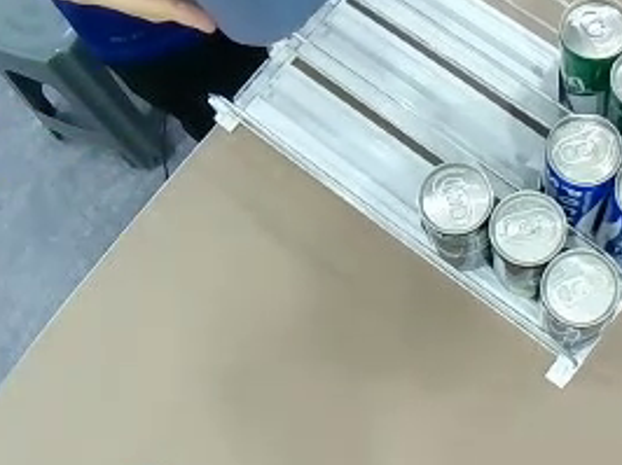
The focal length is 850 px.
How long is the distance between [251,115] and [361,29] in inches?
4.93

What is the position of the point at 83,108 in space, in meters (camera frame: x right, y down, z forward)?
(-0.436, -0.232, 1.551)

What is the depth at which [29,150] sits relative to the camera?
6.041 ft

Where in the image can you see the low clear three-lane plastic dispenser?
(375, 73)

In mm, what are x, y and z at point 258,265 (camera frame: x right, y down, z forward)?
(-45, 27, 708)

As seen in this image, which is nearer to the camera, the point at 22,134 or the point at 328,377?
the point at 328,377

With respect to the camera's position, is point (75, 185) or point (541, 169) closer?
point (541, 169)

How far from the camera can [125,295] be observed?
2.390 feet

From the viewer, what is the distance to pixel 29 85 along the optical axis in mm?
1629

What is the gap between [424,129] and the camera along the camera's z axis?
70.2 centimetres

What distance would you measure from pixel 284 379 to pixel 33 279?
4.016 feet

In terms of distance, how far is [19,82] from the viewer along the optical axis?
62.89 inches

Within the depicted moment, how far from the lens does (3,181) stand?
1.835 meters

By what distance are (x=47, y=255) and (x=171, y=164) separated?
337mm

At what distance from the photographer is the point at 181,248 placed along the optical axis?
72.7 cm

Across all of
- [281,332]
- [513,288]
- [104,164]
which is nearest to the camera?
[513,288]

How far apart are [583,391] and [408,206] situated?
0.206 m

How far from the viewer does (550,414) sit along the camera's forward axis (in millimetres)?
624
